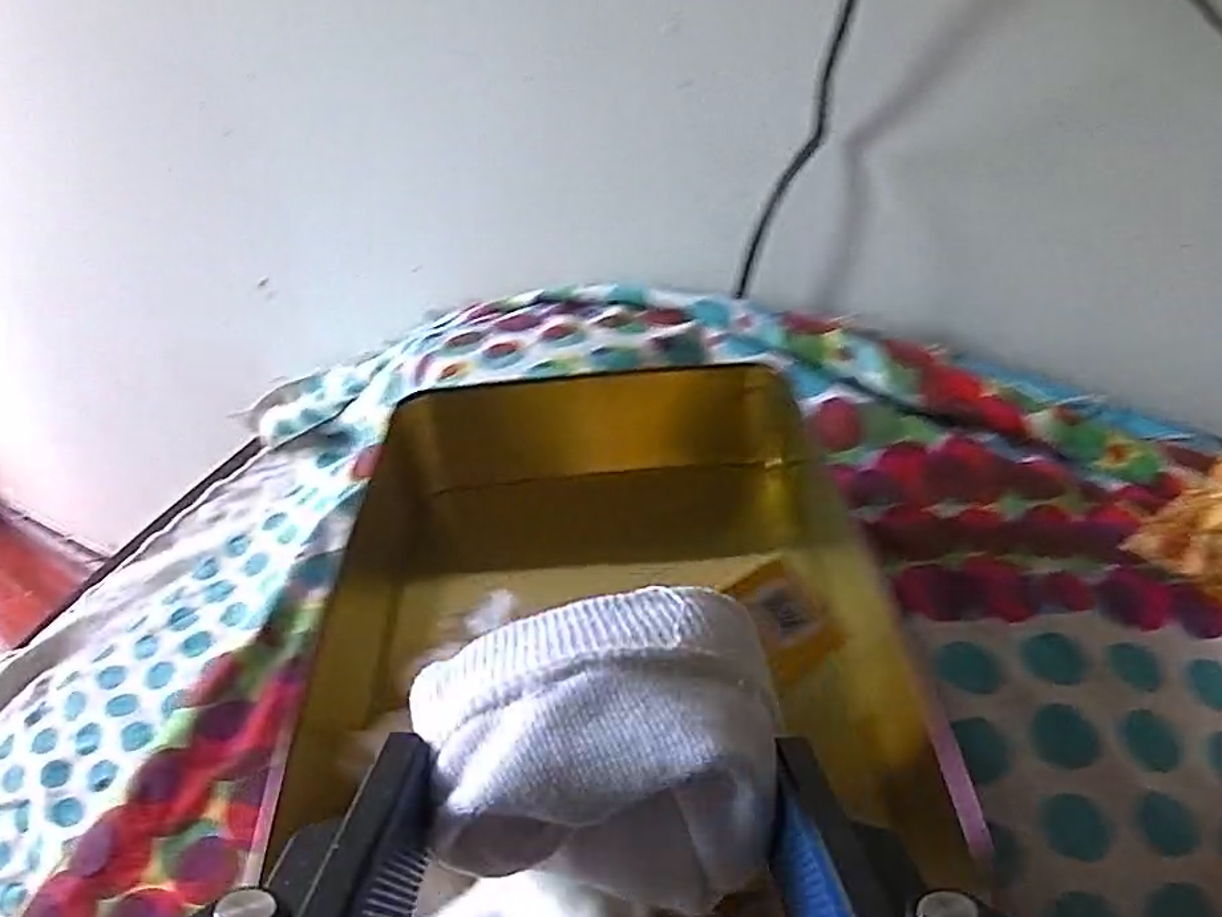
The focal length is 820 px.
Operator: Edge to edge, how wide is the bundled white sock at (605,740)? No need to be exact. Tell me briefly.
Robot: Around 2 inches, I'd say.
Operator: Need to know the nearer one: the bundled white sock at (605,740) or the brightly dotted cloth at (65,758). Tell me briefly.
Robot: the bundled white sock
